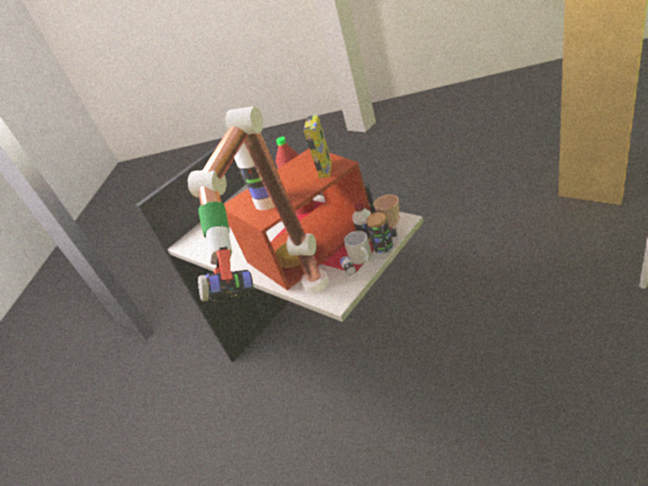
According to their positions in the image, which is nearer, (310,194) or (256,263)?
(310,194)

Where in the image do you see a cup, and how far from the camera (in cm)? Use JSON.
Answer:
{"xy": [391, 212], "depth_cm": 167.0}

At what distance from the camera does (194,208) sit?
206.1 centimetres

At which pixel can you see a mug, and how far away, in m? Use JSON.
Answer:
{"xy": [357, 251], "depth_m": 1.581}

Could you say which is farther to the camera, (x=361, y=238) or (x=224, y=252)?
(x=361, y=238)

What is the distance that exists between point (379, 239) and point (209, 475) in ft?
4.028

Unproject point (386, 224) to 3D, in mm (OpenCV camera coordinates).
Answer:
(198, -60, 1562)

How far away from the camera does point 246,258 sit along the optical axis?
1753 mm

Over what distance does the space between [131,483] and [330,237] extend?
1.364 m

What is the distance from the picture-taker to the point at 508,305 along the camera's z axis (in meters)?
2.261

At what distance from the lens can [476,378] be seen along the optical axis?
2.018 m

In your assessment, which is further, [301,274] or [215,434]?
[215,434]

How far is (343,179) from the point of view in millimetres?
1722

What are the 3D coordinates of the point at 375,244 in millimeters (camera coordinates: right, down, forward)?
(167, 5, 1603)

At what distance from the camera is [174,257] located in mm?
2036

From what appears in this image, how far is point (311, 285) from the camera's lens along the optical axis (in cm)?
154.9

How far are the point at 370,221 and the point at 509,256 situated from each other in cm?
123.3

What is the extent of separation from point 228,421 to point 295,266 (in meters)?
0.953

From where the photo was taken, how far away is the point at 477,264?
251.1 cm

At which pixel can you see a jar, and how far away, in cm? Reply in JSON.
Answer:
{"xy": [226, 288], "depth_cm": 108.2}
